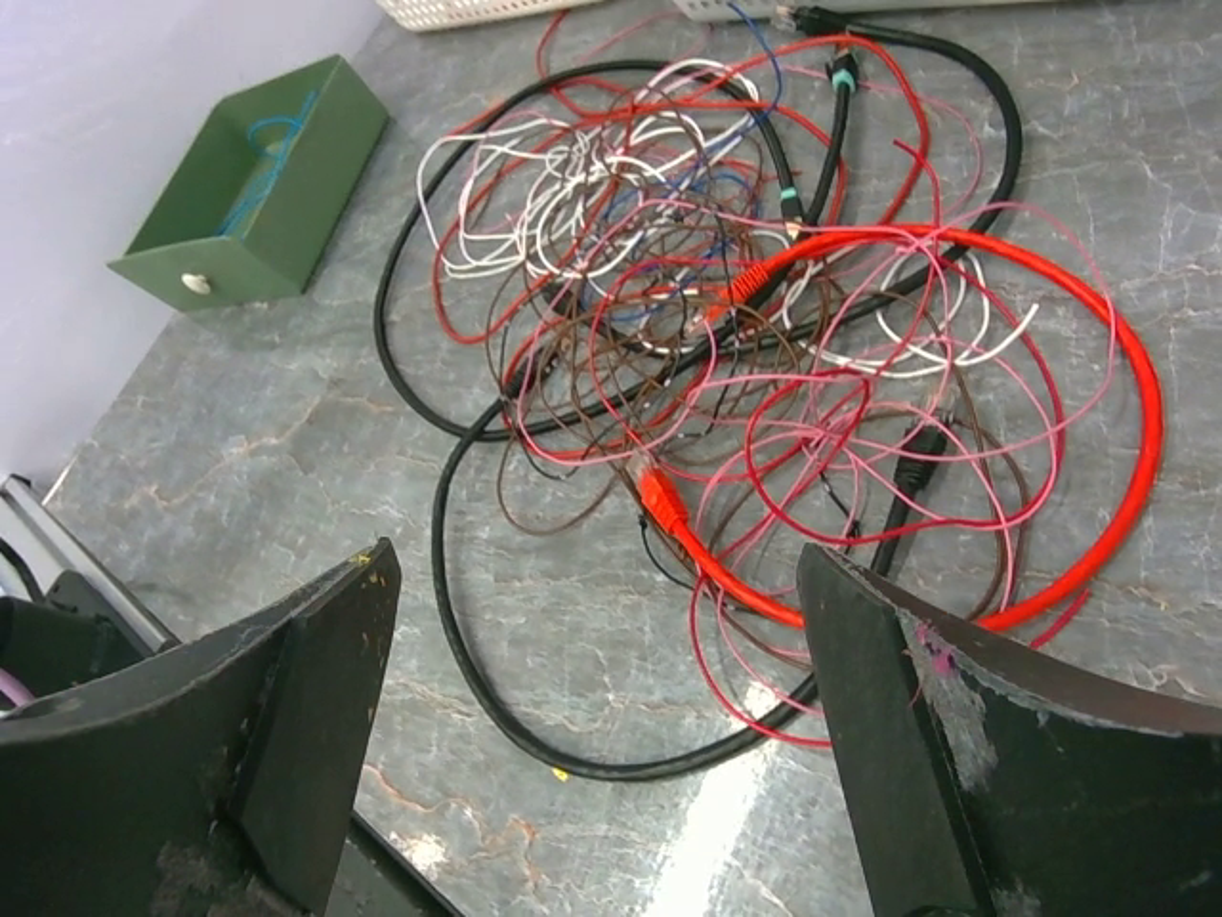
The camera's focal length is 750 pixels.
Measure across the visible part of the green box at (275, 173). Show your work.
Actual size ≈ 24.7 cm
Opposite edges: (184, 310), (347, 65)
Apparent size = sqrt((347 - 184)^2 + (310 - 65)^2) = 294 px
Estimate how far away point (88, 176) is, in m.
0.660
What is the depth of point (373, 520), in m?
0.417
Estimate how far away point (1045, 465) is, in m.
0.263
